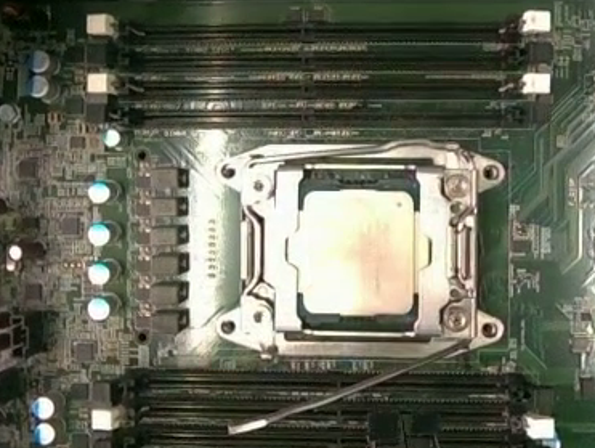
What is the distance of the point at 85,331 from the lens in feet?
0.80

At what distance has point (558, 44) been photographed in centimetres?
21.6

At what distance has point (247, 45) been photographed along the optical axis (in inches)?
9.04

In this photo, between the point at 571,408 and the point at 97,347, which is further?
the point at 97,347

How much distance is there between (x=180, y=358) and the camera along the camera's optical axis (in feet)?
0.78

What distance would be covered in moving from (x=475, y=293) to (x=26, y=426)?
0.17 meters

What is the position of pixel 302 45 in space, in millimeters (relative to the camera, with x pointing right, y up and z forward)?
(2, 64, 227)

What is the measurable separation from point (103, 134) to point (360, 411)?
134 mm

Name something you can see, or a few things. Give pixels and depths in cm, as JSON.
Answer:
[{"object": "cpu cover", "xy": [461, 246], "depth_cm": 21.8}]

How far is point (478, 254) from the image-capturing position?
22.3 centimetres

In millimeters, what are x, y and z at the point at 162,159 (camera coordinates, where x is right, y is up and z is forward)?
(-48, 24, 237)

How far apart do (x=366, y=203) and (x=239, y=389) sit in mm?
81

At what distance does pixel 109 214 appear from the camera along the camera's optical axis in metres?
0.24

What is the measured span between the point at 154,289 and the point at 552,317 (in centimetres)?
14.2

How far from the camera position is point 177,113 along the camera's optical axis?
232 mm

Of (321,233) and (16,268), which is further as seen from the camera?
(16,268)

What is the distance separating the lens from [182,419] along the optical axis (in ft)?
0.78
